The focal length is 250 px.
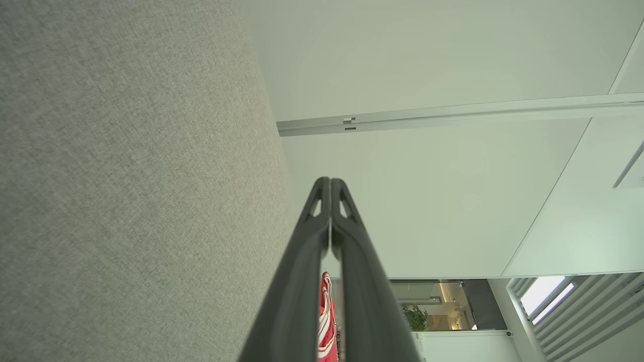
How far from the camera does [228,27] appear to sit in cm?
25.8

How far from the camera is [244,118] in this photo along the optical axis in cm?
28.6

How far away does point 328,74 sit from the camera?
670 mm

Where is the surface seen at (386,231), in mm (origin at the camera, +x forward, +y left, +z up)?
(1107, -275, -263)

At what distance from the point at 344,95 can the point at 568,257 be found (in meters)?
1.394

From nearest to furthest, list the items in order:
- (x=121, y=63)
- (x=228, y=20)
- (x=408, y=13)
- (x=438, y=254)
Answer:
(x=121, y=63) < (x=228, y=20) < (x=408, y=13) < (x=438, y=254)

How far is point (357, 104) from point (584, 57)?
0.595 meters

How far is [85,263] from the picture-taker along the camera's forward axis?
117mm

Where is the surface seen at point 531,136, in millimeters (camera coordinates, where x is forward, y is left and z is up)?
(759, -647, 114)

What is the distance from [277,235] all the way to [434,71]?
58.4cm

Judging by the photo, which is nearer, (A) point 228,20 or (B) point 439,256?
(A) point 228,20

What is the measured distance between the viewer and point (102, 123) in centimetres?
12.6

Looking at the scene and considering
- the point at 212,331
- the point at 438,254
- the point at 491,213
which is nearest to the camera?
the point at 212,331

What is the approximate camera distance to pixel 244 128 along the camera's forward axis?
0.281m

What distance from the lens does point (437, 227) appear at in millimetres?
1075

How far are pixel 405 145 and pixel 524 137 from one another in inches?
14.36

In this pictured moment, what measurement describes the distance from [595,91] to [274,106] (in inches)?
35.81

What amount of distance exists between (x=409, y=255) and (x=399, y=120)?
764 millimetres

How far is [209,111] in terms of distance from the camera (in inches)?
8.52

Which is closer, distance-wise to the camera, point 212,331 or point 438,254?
point 212,331

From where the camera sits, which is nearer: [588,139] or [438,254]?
[588,139]

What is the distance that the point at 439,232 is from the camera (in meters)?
1.097

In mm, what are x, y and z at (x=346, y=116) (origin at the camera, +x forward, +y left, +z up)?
(752, -66, 171)
